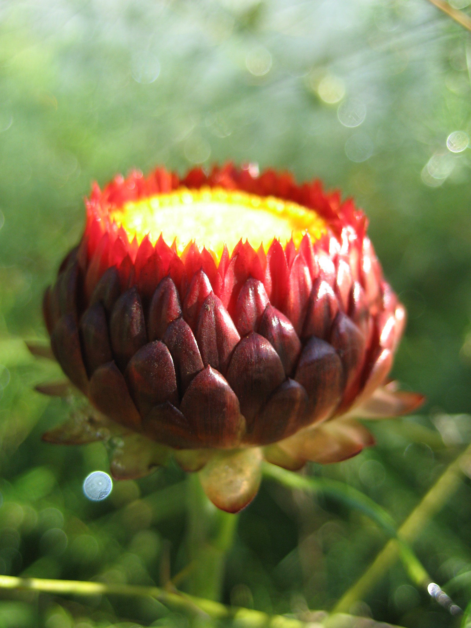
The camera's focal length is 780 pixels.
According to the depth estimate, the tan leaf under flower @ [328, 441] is 6.4cm from the camera.
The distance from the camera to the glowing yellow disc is 6.8cm.
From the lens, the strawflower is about 5.7cm away.
